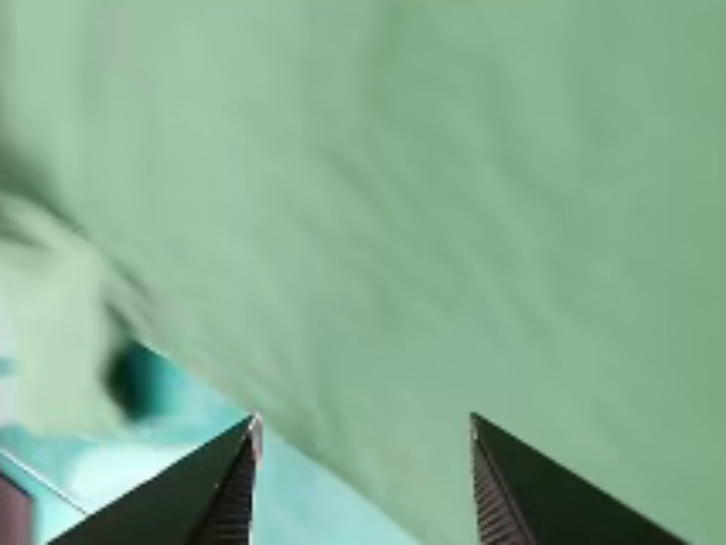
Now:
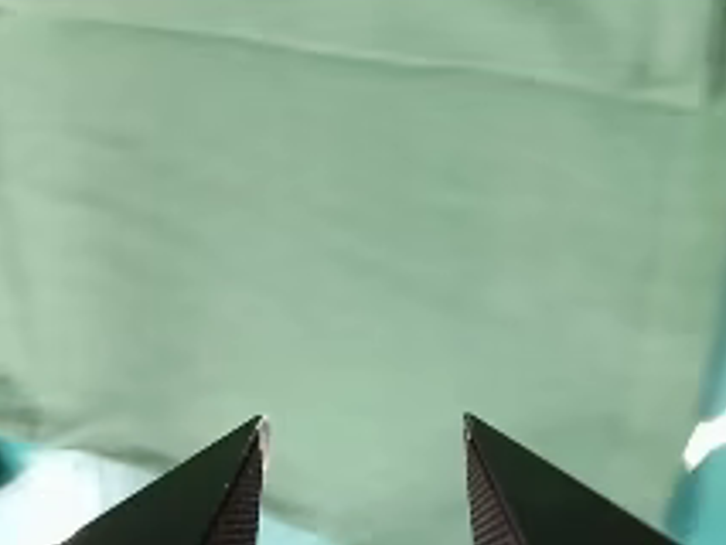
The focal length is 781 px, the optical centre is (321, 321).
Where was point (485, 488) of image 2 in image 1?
on the gripper
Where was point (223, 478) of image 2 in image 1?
on the gripper
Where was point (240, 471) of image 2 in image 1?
on the gripper
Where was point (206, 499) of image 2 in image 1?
on the gripper
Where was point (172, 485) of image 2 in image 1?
on the gripper
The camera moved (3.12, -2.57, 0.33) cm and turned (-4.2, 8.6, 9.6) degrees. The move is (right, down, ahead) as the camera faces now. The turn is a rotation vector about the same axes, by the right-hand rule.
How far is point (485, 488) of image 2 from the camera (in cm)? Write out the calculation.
Match in image 1: it moves with the camera, so can't triangulate
Estimated depth ≈ 14.4 cm
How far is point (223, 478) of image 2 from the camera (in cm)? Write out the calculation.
Match in image 1: it moves with the camera, so can't triangulate
Estimated depth ≈ 13.4 cm
